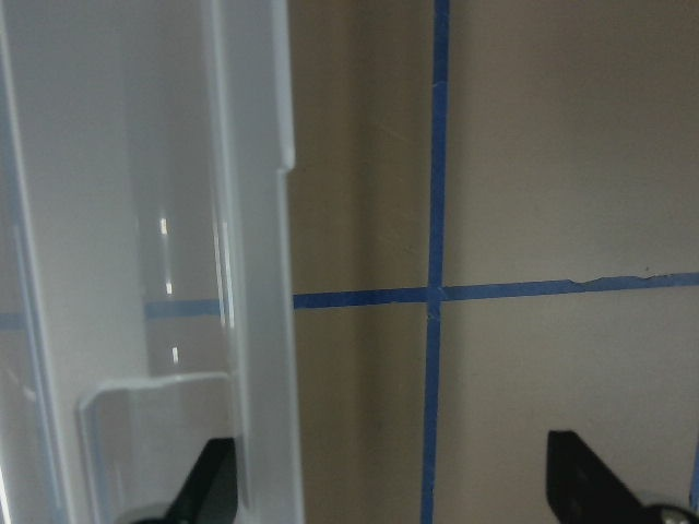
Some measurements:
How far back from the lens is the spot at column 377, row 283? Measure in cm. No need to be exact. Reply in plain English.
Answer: 33 cm, roughly.
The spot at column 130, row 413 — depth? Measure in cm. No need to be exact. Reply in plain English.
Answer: The spot at column 130, row 413 sits about 31 cm away.
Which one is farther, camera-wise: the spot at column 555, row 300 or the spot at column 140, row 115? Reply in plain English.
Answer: The farther one is the spot at column 555, row 300.
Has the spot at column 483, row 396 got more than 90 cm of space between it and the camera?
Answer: no
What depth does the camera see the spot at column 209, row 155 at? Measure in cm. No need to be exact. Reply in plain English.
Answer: Close to 30 cm.
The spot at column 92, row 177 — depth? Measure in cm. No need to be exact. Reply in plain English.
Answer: It's roughly 29 cm from the lens.
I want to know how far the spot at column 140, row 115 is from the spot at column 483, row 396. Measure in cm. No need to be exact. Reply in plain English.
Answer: They're about 29 cm apart.
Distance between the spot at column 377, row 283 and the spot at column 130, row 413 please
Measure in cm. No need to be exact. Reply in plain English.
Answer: It comes to 17 cm.
